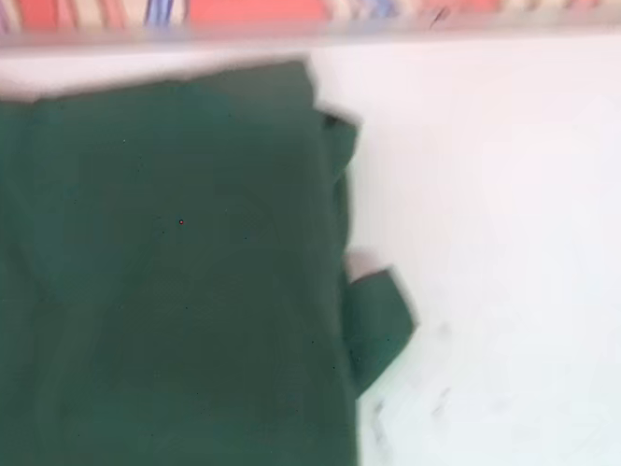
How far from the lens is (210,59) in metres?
0.380

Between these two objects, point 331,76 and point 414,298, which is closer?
point 414,298

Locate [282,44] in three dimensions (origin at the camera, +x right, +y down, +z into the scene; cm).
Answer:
(-2.0, -10.9, 38.7)

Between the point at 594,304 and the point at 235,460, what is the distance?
168mm

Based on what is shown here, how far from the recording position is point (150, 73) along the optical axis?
1.238ft

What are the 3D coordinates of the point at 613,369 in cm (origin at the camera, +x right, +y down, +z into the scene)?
(11.5, 5.0, 29.4)

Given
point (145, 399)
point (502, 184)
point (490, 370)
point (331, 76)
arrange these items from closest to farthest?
point (145, 399) → point (490, 370) → point (502, 184) → point (331, 76)

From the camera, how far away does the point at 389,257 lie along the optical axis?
12.51 inches

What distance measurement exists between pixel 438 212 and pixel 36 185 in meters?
0.201

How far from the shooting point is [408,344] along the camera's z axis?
0.298 metres

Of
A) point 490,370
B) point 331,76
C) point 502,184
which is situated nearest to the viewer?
point 490,370

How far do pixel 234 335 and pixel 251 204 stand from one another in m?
0.058

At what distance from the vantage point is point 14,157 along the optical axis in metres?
0.308

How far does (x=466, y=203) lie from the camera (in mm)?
331

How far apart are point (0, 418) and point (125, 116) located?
0.502 ft

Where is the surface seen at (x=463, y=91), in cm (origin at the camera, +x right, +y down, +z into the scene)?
(7.7, -7.2, 36.4)

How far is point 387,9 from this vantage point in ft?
1.351

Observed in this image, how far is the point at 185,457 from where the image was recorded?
0.775ft

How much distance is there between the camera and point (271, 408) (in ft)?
0.802

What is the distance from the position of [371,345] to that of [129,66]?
0.222 m

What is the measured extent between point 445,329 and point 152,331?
0.129 m

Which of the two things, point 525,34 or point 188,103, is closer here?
point 188,103
